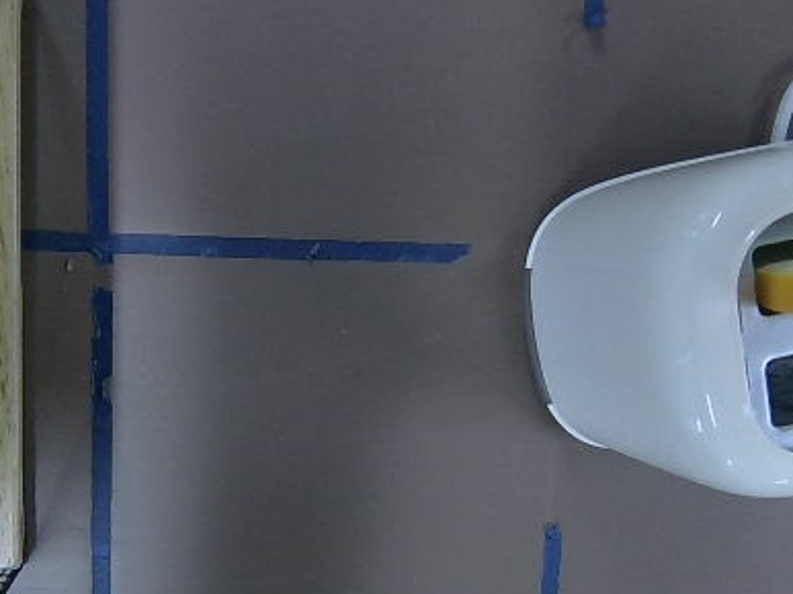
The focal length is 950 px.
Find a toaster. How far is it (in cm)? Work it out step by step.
Pixel: (664, 365)
Endpoints: (738, 153), (792, 495)
Size in the image = sqrt((792 - 738)**2 + (495 - 153)**2) = 346 px
True size ~ 12.8 cm
Distance = focal length * true size / size in the image = 950 * 12.8 / 346 = 35.1 cm
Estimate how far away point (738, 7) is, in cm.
48.2
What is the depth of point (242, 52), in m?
0.455
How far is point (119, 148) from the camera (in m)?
0.454
